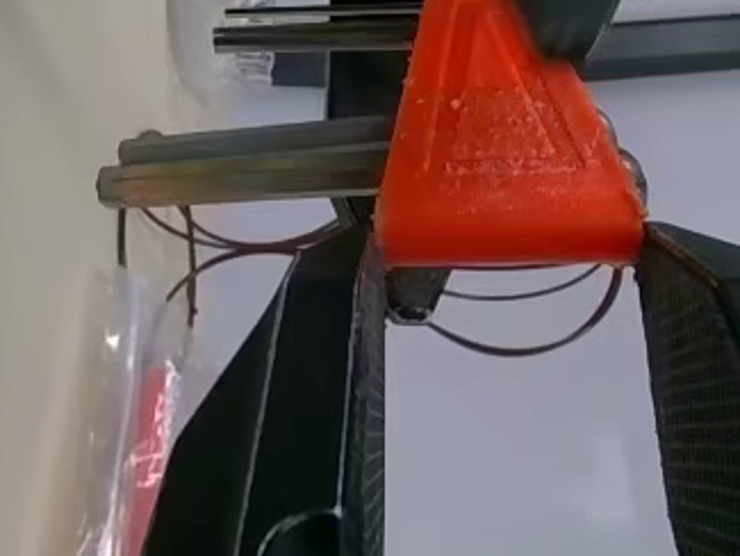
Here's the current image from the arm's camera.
Operator: Is it the holder seen at (504, 140) or the point at (146, 101) that's farther from the camera?
A. the point at (146, 101)
B. the holder seen at (504, 140)
Robot: A
Operator: How far does the camera sit from the point at (71, 358)?
A. 81.7cm
B. 172.5cm
C. 364.1cm
D. 38.7cm
Robot: D
Operator: camera to the point at (12, 44) distance pls
A. 35.2cm
B. 85.1cm
C. 22.6cm
D. 54.7cm
Robot: A
Operator: Quick one: depth of the point at (126, 331)?
A. 44.4cm
B. 88.1cm
C. 346.7cm
D. 174.7cm
Robot: A
Operator: How far off is the point at (10, 12) from the holder seen at (504, 140)?
A. 51.6cm
B. 31.0cm
C. 18.6cm
Robot: B
Operator: From where this photo was taken, how far away is the point at (317, 174)?
A. 12.3cm
B. 20.7cm
Robot: A
